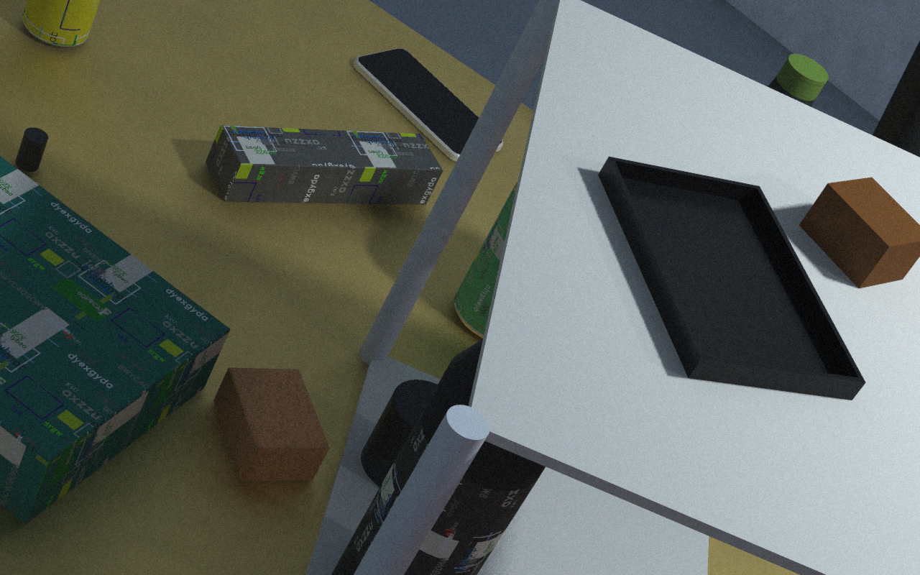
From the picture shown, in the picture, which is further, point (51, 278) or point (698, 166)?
point (51, 278)

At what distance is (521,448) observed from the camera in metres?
0.725

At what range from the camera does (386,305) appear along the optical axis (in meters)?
1.203

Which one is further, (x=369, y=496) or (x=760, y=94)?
(x=369, y=496)

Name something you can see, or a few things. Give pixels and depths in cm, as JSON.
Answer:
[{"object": "phone", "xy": [420, 98], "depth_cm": 150.8}, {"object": "cylinder", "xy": [31, 149], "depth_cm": 122.4}]

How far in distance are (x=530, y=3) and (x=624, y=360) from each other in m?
3.068

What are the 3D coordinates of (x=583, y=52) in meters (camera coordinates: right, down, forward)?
(0.072, -0.137, 1.004)

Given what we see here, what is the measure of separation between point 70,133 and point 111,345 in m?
0.288

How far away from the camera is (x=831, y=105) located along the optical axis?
4.023 meters

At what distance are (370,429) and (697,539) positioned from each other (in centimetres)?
25.0

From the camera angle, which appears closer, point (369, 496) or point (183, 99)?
point (369, 496)

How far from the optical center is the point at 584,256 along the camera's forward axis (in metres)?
0.847

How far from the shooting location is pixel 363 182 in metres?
1.353

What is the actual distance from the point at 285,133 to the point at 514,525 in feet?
1.214

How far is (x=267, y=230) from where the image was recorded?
1.297 m

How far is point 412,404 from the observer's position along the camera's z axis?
1114 millimetres

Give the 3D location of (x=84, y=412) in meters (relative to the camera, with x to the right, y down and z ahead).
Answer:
(-0.219, 0.073, 1.006)

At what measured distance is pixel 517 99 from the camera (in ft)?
3.575
